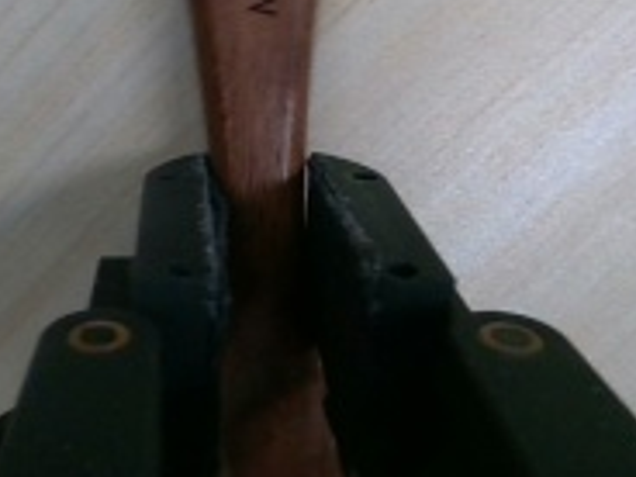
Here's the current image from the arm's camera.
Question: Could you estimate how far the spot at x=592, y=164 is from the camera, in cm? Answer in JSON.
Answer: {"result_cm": 12.3}

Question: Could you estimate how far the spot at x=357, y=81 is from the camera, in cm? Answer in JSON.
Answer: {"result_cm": 11.3}

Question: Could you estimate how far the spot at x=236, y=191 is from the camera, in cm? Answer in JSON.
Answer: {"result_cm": 9.0}

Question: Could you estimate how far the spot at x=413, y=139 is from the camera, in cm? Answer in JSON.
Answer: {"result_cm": 11.6}

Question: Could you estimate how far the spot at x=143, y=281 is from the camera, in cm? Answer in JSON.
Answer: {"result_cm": 7.2}

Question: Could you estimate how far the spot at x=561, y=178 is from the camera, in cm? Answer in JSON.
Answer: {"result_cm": 12.2}

